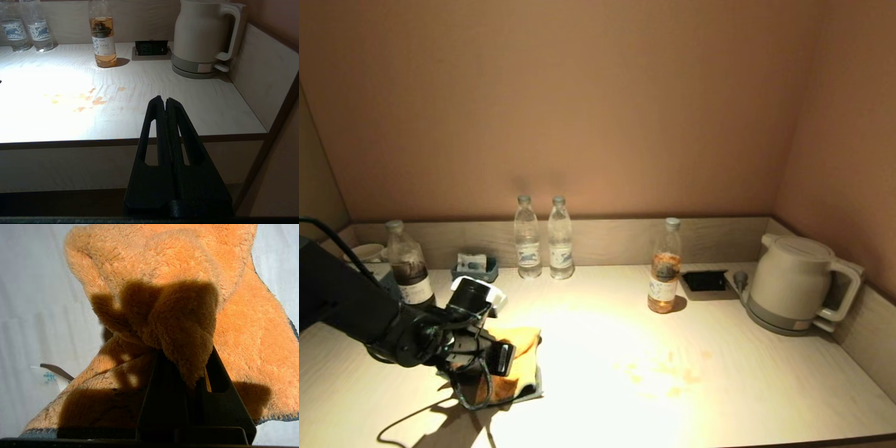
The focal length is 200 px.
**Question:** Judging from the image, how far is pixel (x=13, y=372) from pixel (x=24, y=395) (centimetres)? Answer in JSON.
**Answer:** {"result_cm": 1.8}

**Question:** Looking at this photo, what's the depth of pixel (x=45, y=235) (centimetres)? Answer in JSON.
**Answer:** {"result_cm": 14.2}

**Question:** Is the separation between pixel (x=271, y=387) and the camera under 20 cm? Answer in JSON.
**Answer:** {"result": true}

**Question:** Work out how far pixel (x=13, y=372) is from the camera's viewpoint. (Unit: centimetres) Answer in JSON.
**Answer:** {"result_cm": 14.8}

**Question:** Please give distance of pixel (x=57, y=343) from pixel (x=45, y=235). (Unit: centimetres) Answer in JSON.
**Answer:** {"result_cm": 7.3}

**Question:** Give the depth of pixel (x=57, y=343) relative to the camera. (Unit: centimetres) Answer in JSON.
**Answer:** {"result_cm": 14.5}

